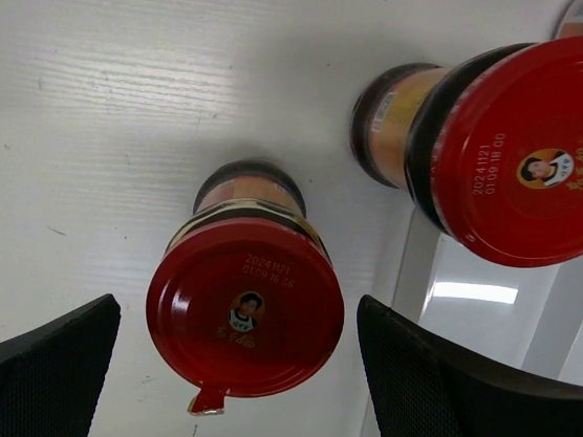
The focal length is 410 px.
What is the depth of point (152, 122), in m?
0.240
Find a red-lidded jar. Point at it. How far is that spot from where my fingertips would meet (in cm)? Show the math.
Where the fingertips would meet: pixel (234, 301), depth ≈ 14.9 cm
Red-lidded jar: pixel (483, 136), depth ≈ 11.3 cm
Ahead = object depth - fingertip depth = 11.3 - 14.9 = -3.6 cm
Right of the fingertips ≈ 7.0 cm
Down from the fingertips ≈ -4.9 cm
Distance = sqrt(ahead^2 + right^2 + down^2) = sqrt((-3.6)^2 + 7.0^2 + (-4.9)^2) = 9.3 cm
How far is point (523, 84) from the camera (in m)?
0.108
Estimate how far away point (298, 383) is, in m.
0.143
